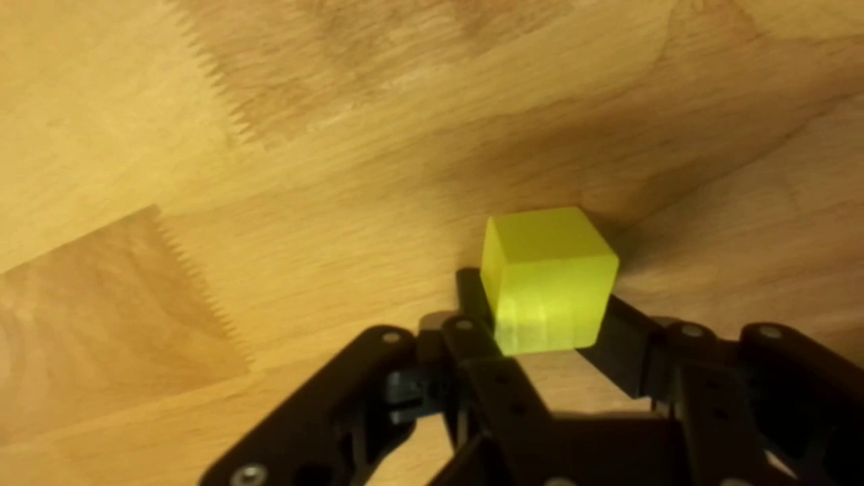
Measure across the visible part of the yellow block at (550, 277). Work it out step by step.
Physical span ≈ 4.1 cm
Edges: (544, 210), (557, 350)
Span in pixels = sqrt((557 - 544)^2 + (350 - 210)^2) = 141 px
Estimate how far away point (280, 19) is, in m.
0.146
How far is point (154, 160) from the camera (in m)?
0.172
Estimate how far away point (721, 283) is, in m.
0.157
